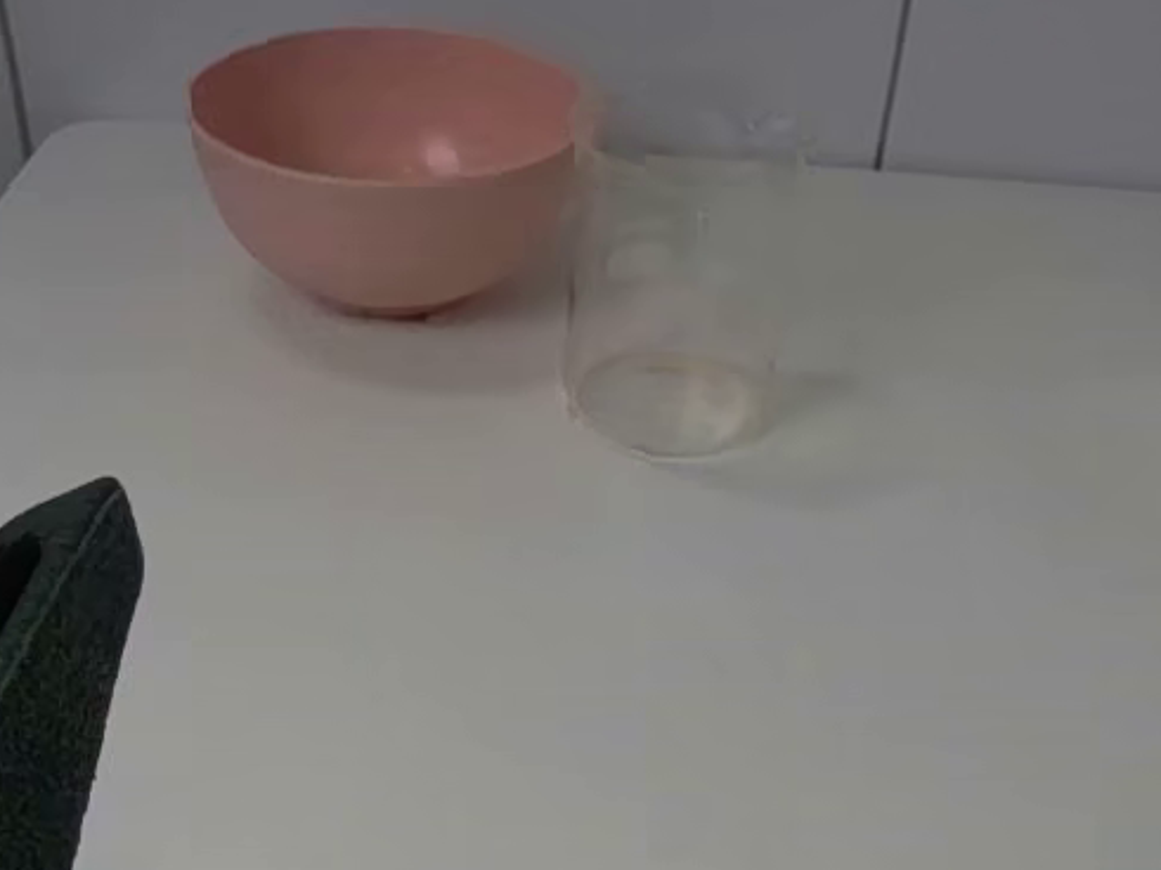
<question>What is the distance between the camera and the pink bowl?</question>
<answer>about 62.0 cm</answer>
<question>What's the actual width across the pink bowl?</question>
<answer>about 12.6 cm</answer>
